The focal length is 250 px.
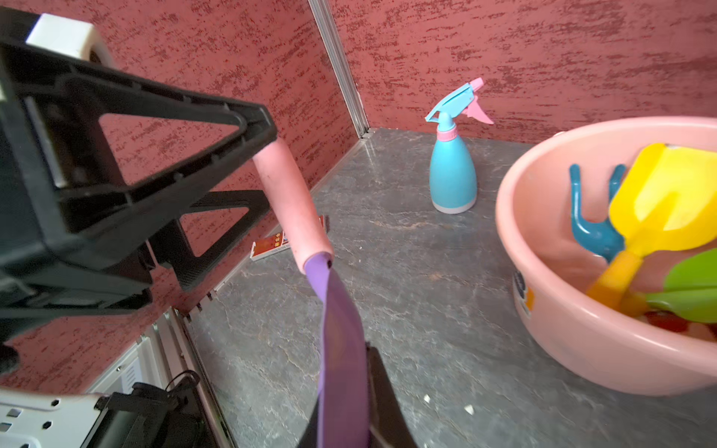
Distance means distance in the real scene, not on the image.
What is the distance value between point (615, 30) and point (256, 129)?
0.536 meters

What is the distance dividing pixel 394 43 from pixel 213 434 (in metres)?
0.787

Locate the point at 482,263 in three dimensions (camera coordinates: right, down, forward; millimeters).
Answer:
(205, 65, 399)

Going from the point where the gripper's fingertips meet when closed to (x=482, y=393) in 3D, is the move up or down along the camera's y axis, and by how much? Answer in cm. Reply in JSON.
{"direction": "down", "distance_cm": 14.3}

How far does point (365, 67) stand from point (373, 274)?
546 millimetres

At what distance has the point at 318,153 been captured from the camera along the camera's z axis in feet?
2.563

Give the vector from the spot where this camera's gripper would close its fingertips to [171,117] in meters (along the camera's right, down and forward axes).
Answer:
(-0.075, -0.090, 0.007)

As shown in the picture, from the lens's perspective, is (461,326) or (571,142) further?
(461,326)

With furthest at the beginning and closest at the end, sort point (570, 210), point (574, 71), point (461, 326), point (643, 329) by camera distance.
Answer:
point (574, 71) → point (461, 326) → point (570, 210) → point (643, 329)

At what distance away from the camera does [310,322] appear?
442 mm

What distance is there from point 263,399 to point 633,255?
0.486 metres

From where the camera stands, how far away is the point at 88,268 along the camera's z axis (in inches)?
2.94

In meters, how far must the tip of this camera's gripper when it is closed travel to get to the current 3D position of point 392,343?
0.306

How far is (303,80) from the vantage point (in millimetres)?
679

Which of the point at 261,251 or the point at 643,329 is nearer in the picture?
the point at 643,329

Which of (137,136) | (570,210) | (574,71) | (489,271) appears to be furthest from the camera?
(137,136)

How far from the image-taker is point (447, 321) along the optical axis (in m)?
0.364

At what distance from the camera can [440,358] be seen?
337mm

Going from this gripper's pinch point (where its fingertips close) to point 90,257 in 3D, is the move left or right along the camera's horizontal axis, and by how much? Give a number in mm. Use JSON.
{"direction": "left", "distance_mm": 75}

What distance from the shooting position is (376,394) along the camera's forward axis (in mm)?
71

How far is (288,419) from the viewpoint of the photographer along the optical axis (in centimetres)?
35.6

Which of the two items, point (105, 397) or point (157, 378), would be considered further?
point (157, 378)

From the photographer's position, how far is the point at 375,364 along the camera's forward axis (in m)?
0.083

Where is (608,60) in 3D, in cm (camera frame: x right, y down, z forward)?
(39.4, -22.9, 38.6)

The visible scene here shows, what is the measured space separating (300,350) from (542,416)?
1.072 feet

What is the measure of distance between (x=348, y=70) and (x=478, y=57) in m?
0.373

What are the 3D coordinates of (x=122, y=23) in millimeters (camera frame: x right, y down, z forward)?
(-391, -309, 423)
